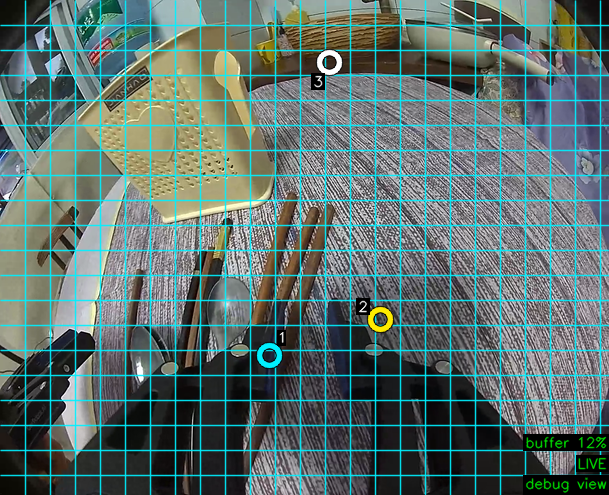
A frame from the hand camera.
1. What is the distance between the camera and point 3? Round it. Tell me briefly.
Seen from the camera, point 3 lies at a depth of 51 centimetres.
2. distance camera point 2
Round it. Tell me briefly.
From the lens, point 2 is about 12 centimetres away.
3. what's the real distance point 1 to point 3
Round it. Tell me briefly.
A straight line from point 1 to point 3 would be 71 centimetres long.
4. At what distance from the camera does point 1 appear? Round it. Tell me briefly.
Point 1 is at a depth of 8 centimetres.
